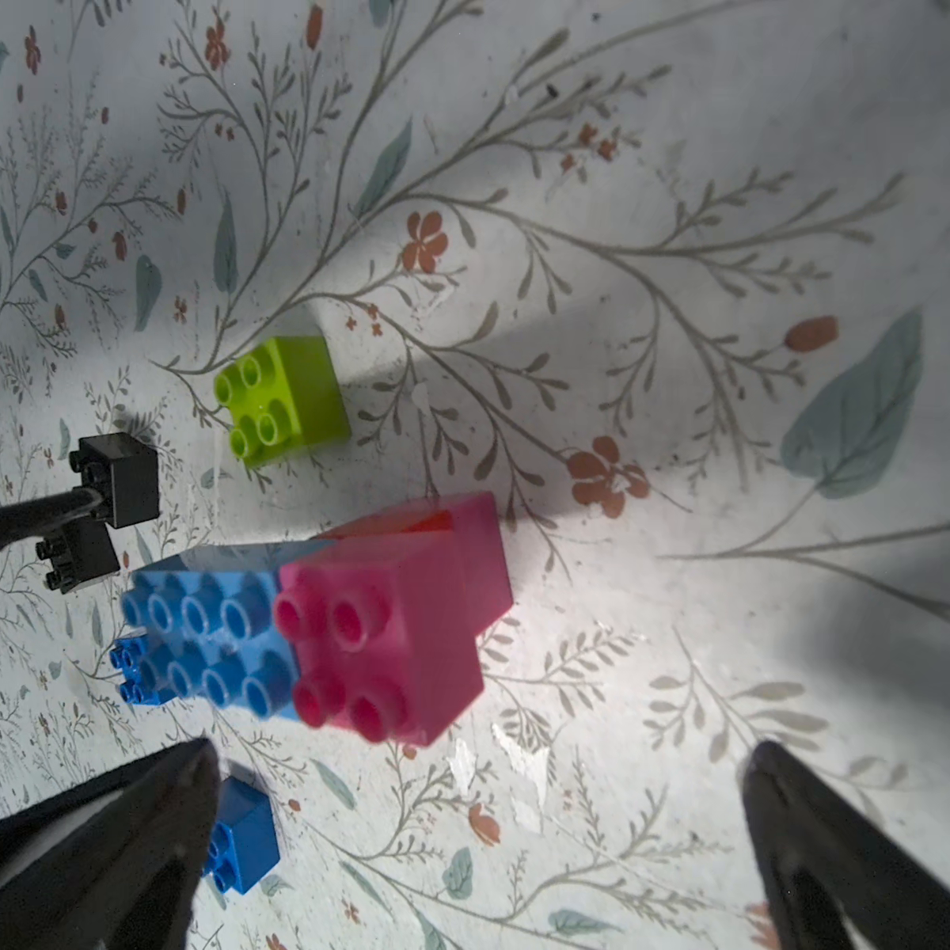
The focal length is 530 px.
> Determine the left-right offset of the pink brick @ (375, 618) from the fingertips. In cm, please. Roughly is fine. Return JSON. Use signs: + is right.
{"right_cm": -2}
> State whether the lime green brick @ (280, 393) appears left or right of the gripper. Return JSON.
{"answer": "left"}
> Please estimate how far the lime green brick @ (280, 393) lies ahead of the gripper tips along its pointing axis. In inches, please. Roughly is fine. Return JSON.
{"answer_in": 3}
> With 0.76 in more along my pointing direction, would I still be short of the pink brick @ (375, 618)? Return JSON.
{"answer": false}
